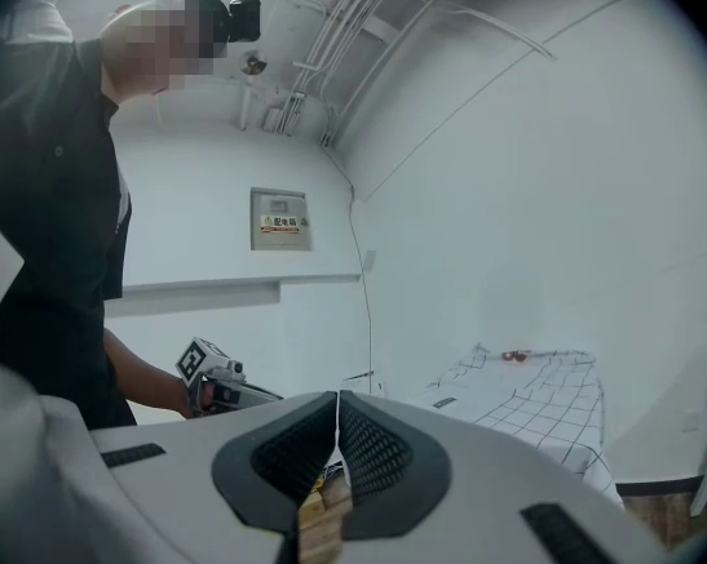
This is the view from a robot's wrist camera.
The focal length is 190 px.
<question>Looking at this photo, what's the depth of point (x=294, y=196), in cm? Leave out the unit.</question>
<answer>156.0</answer>
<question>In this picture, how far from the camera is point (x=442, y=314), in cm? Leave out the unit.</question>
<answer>112.8</answer>
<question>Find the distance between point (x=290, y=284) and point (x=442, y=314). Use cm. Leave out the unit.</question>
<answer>103.2</answer>
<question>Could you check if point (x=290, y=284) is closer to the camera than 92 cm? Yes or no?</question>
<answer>No.</answer>
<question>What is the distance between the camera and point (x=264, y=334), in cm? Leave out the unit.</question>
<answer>123.9</answer>
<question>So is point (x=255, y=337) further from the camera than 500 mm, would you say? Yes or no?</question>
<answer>Yes.</answer>
